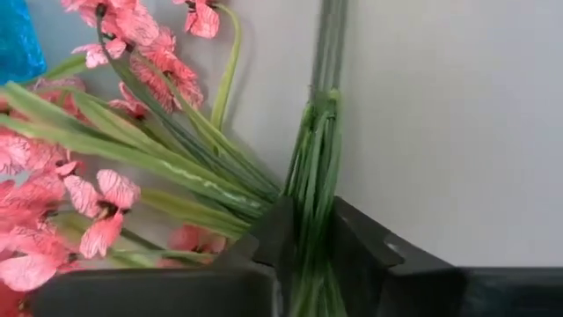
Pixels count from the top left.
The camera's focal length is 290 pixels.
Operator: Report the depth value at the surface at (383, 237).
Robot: About 72 mm.
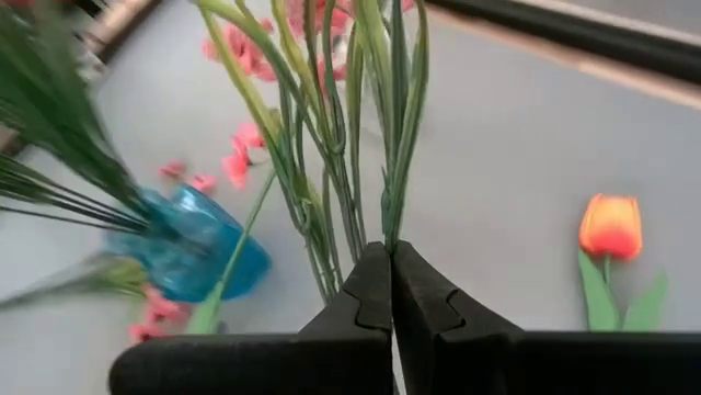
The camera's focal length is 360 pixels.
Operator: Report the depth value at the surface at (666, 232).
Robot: About 232 mm.
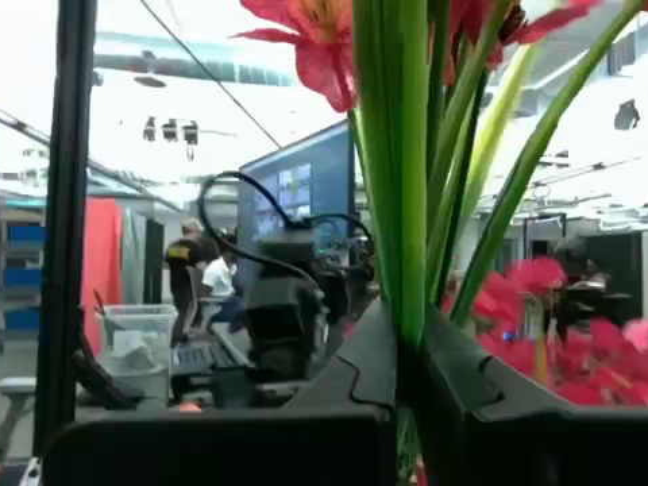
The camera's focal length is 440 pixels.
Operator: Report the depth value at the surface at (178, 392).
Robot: About 360 mm.
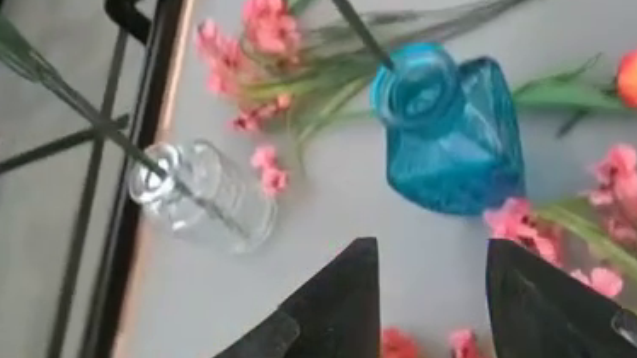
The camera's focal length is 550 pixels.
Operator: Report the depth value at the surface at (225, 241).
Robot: About 429 mm.
